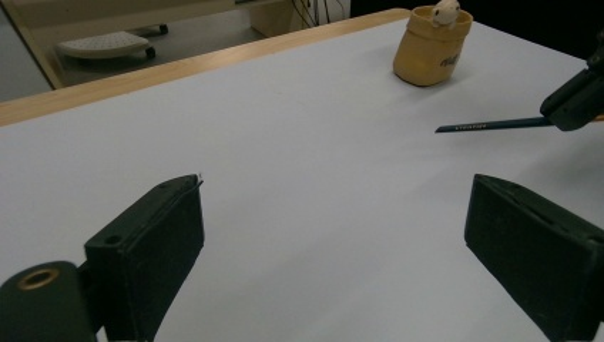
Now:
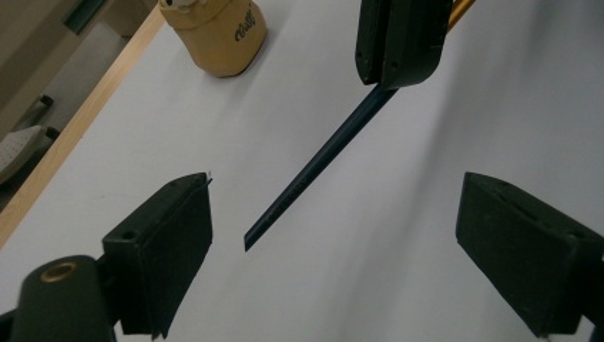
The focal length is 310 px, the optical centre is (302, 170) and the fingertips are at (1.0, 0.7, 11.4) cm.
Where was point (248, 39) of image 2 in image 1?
[445, 70]
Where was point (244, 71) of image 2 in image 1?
[424, 87]
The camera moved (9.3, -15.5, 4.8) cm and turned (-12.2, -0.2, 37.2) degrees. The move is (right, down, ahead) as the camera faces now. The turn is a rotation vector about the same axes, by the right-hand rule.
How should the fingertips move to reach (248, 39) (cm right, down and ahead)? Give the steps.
Match in image 1: (445, 70)
Lens distortion: small
Corrected for the turn = (445, 70) rotated by (12.2, 0.2, -37.2) degrees = (341, -84)
Disparity in y = -84 - 39 = -123 px
Pixels from centre = -84 - 170 = -254 px
Depth = (focal length * move down - pixels from centre * move ahead) / disparity = (310 * (-15.5) - (-254) * 4.8) / (-123) = (-4805 - (-1219.2)) / (-123) = -3585.8 / (-123) = 29.2 cm
Right of the camera = (x - centre x) * depth / focal length = (248 - 302) * 29.2 / 310 = -5.1 cm
Down from the camera = (y - centre y) * depth / focal length = (39 - 170) * 29.2 / 310 = -12.3 cm
From the fingertips = (right, down, depth) - fingertips = (-5.1, -12.3, 29.2) - (1.0, 0.7, 11.4) = (-6.1, -13.0, 17.8) cm
Between the fingers? no
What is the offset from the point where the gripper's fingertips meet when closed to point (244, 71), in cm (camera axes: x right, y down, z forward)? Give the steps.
Match in image 1: (424, 87)
Lens distortion: small
Corrected for the turn = (424, 87) rotated by (12.2, 0.2, -37.2) degrees = (333, -51)
Disparity in y = -51 - 71 = -122 px
Pixels from centre = -51 - 170 = -221 px
Depth = (focal length * move down - pixels from centre * move ahead) / disparity = (310 * (-15.5) - (-221) * 4.8) / (-122) = (-4805 - (-1060.8)) / (-122) = -3744.2 / (-122) = 30.7 cm
Right of the camera = (x - centre x) * depth / focal length = (244 - 302) * 30.7 / 310 = -5.7 cm
Down from the camera = (y - centre y) * depth / focal length = (71 - 170) * 30.7 / 310 = -9.8 cm
From the fingertips = (right, down, depth) - fingertips = (-5.7, -9.8, 30.7) - (1.0, 0.7, 11.4) = (-6.7, -10.5, 19.3) cm
Between the fingers? no
